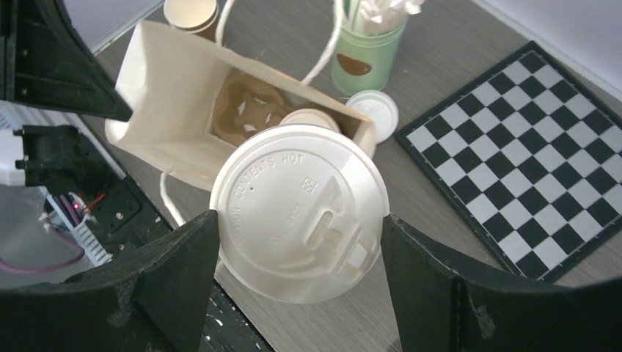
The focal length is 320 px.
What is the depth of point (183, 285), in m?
0.101
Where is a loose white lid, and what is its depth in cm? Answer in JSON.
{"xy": [372, 109], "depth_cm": 54.1}
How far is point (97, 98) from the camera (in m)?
0.269
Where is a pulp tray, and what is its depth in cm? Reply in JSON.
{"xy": [245, 110], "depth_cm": 48.2}
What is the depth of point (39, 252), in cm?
52.9
